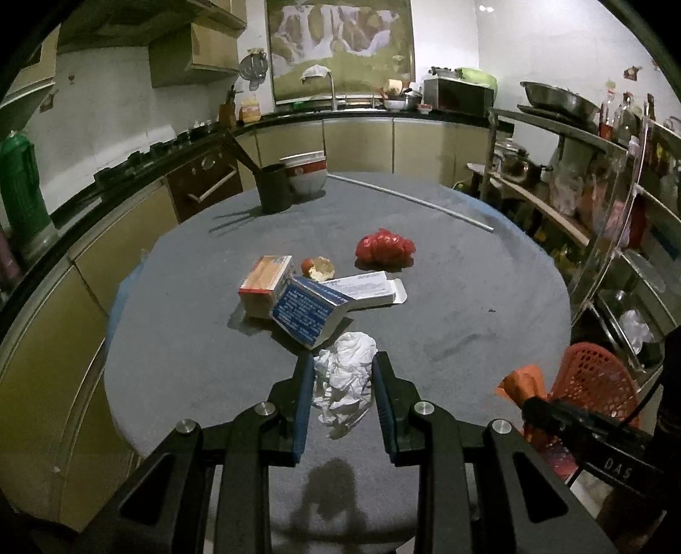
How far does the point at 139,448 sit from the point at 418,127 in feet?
5.65

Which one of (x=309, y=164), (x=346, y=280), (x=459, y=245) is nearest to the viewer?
(x=346, y=280)

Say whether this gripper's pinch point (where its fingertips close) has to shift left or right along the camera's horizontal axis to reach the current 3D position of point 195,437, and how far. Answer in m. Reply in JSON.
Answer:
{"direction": "left", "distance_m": 0.041}

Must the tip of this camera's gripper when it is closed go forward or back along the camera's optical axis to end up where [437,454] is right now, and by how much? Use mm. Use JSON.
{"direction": "back", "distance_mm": 77}

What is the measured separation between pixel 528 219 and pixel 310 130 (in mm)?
1257

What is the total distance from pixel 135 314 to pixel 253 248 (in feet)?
0.78

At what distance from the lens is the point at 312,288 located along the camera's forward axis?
0.27m

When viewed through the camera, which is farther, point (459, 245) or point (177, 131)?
point (177, 131)

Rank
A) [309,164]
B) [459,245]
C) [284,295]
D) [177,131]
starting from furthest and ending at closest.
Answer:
1. [177,131]
2. [309,164]
3. [459,245]
4. [284,295]

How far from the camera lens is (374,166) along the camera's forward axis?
1.46 meters

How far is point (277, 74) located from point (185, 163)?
1.36m

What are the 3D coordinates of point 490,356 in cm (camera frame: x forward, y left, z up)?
(24.7, -16.4, -6.9)

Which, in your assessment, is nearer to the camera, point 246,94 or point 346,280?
point 346,280

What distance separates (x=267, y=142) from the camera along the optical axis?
1.38 metres

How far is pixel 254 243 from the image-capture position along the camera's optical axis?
45.2 centimetres

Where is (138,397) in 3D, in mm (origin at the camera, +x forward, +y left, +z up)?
(223, 237, -123)

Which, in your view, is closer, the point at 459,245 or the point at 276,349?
the point at 276,349

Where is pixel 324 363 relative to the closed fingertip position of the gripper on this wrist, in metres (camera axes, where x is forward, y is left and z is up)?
(-0.019, 0.006, 0.004)

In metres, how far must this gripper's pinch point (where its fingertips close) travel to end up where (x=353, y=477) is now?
0.12

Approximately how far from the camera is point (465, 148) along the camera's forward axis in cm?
131.2

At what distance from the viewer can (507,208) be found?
100.9cm

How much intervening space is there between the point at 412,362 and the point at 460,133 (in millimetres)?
1593

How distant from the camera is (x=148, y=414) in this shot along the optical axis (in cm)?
20.9

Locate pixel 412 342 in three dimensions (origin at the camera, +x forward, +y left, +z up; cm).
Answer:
(27.2, -7.9, -5.3)

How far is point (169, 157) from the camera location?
0.64 meters

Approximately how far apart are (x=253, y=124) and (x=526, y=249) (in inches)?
61.30

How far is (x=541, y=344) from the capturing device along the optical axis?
248 mm
